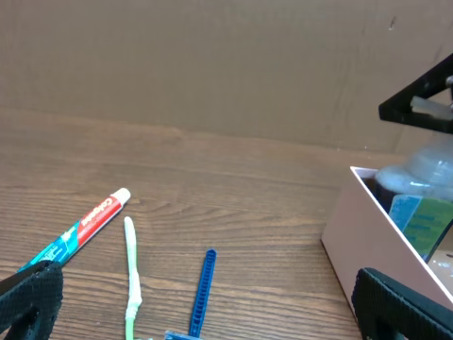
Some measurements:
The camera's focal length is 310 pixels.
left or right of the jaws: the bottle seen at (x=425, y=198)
The answer is right.
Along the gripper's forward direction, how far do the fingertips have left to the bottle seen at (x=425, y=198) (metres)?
The bottle seen at (x=425, y=198): 0.16 m.
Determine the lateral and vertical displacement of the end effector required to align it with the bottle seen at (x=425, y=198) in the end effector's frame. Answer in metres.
You'd move 0.19 m to the right and 0.07 m down.
